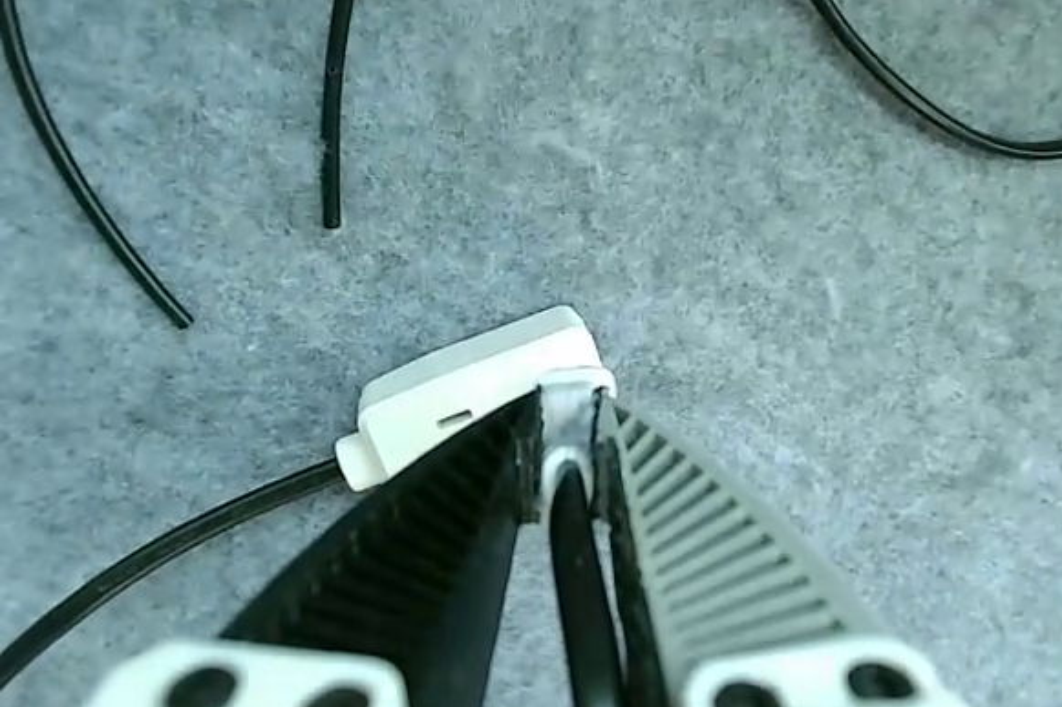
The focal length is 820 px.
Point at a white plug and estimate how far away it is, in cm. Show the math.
Pixel: (421, 404)
Edge pixels: (337, 444), (595, 345)
Size in pixels = √((595 − 337)² + (444 − 345)²) = 276 px
True size ≈ 5.6 cm
Depth = focal length × true size ÷ size in pixels = 820 × 5.6 ÷ 276 = 16.6 cm
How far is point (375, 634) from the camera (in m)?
0.08
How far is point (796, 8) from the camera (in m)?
0.17
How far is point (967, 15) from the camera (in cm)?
17.6
